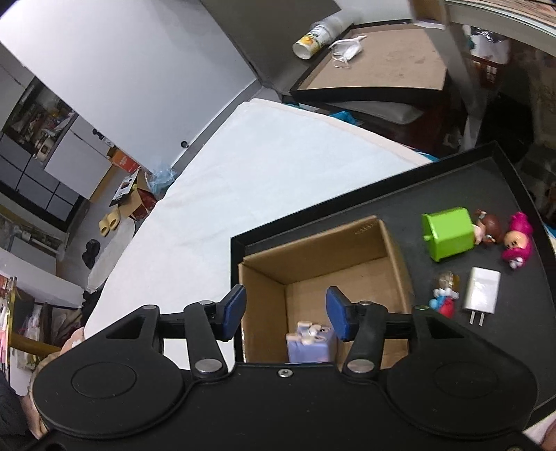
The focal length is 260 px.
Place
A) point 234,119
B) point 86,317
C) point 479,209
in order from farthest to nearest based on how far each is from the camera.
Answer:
1. point 86,317
2. point 234,119
3. point 479,209

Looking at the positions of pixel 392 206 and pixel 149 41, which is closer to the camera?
pixel 392 206

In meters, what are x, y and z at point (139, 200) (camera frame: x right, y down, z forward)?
(-0.826, -0.159, 1.286)

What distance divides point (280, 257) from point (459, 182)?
0.242 metres

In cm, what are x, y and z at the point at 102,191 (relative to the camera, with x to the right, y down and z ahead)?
(-182.4, -37.0, 208.4)

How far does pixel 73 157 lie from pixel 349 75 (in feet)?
8.216

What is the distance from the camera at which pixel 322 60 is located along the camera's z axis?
563mm

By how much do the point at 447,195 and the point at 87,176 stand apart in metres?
2.764

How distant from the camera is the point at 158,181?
1.269 m

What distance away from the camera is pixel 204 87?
1288 millimetres

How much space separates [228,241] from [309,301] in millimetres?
183

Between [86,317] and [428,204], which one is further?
[86,317]

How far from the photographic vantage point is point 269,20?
0.538m

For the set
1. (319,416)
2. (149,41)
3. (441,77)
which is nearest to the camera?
(319,416)

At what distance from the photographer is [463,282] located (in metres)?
0.231

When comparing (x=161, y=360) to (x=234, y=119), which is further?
(x=234, y=119)

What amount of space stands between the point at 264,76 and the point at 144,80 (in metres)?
0.897

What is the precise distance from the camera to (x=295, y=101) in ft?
1.764

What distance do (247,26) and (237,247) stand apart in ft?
1.906

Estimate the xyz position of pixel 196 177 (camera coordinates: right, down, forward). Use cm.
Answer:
(-19.8, -11.4, 54.4)

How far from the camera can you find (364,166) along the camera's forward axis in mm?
355

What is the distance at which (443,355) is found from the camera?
0.178 feet

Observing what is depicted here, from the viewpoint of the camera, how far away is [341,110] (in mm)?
476
